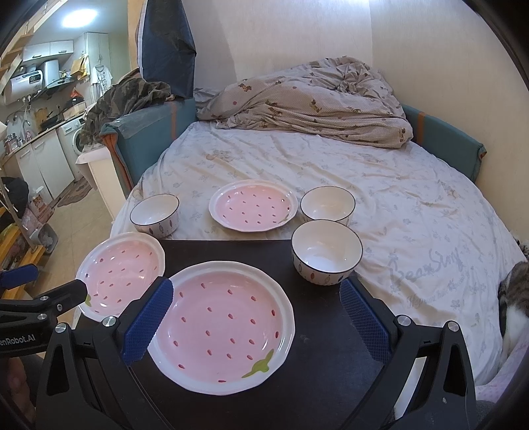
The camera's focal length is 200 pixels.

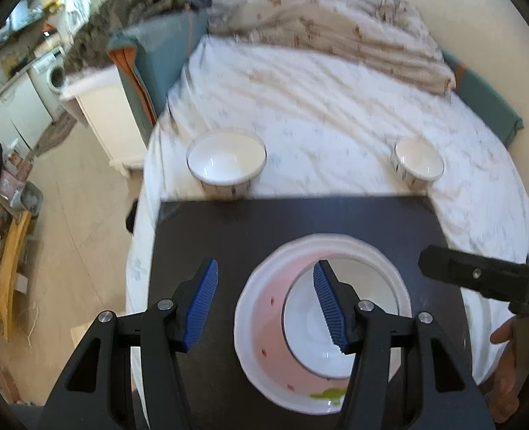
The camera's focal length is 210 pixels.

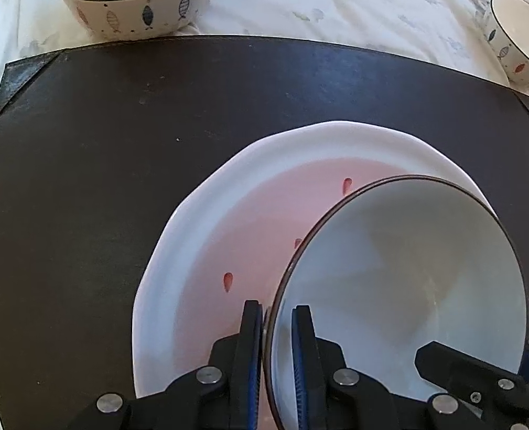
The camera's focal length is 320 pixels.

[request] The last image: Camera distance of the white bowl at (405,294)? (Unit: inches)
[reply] 5.5 inches or so.
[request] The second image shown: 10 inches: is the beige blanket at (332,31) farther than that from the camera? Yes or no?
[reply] Yes.
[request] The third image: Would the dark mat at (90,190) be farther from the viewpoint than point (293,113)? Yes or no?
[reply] No.
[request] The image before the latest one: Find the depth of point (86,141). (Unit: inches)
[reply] Point (86,141) sits about 42.9 inches away.
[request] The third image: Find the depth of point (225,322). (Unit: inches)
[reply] Point (225,322) sits about 5.4 inches away.
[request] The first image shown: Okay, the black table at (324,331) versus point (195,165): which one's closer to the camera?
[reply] I'd say the black table at (324,331).
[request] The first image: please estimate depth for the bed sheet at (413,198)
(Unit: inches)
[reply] Roughly 18.3 inches.
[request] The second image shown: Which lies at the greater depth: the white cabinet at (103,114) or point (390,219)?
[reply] The white cabinet at (103,114) sits farther back.
